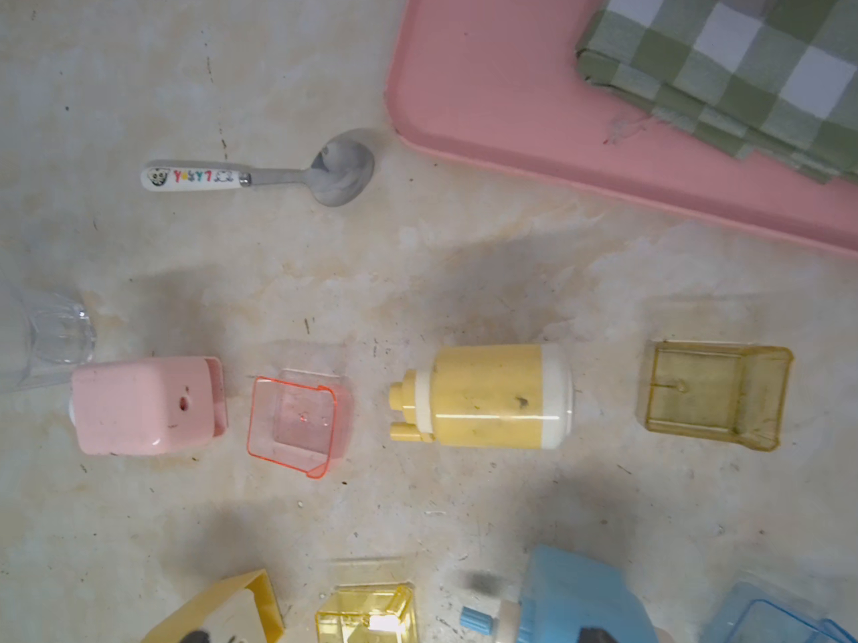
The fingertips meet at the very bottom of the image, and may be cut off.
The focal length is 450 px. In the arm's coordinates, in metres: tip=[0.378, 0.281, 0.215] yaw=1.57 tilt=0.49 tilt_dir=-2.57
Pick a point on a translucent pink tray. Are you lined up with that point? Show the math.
Translucent pink tray: pixel (488, 97)
Going straight down, the gripper lands at: (486, 439)
Error right in the image: about -0.002 m
Error up in the image: about 0.193 m
Image right, in the arm's axes = (cos(yaw), sin(yaw)) = (cos(1.57), sin(1.57)) = (0.001, 1.000)
Image up, in the arm's axes = (-sin(yaw), cos(yaw)) = (-1.000, 0.001)
Move = error right * image right + error up * image up = -0.002 * (0.001, 1.000) + 0.193 * (-1.000, 0.001) = (-0.193, -0.002) m
Target = tip + move = (0.378, 0.281) + (-0.193, -0.002) = (0.185, 0.279) m
Length of the move = sqrt((-0.193)^2 + (-0.002)^2) = 0.193 m
Lined up (within 0.02 m)? 0.193 >= 0.02, so no
